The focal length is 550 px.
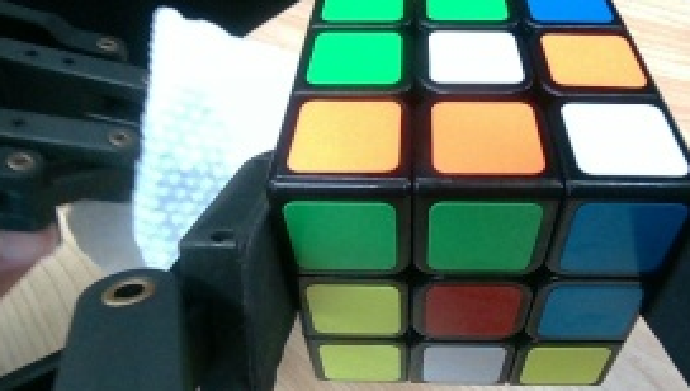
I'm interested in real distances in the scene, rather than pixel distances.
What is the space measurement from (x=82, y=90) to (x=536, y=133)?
0.141 metres

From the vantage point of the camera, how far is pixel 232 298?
0.063 m

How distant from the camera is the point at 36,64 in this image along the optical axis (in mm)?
160

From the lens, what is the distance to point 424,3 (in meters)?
0.084

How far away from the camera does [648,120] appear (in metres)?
0.065

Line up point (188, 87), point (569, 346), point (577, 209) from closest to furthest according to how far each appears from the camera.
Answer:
point (577, 209)
point (569, 346)
point (188, 87)

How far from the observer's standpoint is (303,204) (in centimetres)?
6.5

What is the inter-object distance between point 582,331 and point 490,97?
38 mm

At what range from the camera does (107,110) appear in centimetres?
17.0

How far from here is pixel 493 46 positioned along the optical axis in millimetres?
76

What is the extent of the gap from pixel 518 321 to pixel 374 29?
1.88 inches

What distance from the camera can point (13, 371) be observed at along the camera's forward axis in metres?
0.285

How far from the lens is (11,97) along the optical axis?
0.546ft

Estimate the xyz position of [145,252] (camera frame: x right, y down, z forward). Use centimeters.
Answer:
(-5.0, 1.4, 14.9)

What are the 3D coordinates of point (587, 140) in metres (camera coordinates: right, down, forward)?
(0.029, -0.007, 0.063)

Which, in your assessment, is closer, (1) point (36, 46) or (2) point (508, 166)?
(2) point (508, 166)

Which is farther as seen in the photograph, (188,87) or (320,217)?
(188,87)

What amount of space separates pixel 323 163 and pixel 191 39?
0.335 ft

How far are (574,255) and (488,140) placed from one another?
0.74 inches

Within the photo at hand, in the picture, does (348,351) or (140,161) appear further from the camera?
(140,161)

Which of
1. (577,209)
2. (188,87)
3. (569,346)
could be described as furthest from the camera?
(188,87)

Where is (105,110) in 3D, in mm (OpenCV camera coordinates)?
(-70, -25, 170)

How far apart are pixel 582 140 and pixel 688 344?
3.0 cm
